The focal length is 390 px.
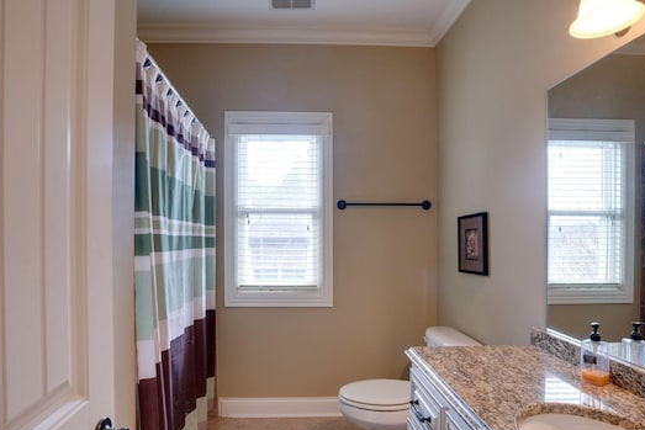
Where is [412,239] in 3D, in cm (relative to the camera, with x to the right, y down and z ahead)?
(64, 18, 274)

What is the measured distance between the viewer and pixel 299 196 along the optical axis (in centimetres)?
273

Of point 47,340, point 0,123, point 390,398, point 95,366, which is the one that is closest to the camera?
point 0,123

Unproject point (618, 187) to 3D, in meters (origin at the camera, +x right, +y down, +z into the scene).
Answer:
(0.94, -0.09, 1.25)

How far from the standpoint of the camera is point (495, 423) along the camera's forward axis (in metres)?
0.91

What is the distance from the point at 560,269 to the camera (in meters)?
1.49

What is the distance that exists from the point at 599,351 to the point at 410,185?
1676 mm

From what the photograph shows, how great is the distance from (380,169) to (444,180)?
442 millimetres

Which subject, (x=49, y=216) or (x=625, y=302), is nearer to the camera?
(x=49, y=216)

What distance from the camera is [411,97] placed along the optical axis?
2776 millimetres

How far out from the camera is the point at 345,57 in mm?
2748

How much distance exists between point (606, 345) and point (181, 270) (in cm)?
179

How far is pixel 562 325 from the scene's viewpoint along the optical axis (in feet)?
4.77

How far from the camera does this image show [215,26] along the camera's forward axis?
8.70 feet

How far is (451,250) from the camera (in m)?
2.50

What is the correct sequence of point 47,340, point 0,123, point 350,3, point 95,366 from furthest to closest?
point 350,3 → point 95,366 → point 47,340 → point 0,123

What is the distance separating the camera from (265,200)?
8.92 feet

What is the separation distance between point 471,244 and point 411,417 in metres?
1.06

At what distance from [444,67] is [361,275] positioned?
153 centimetres

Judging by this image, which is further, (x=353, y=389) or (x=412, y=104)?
(x=412, y=104)

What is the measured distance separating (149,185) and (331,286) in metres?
1.51

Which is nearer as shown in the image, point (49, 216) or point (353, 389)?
point (49, 216)

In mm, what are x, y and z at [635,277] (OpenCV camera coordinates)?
(953, 192, 1184)
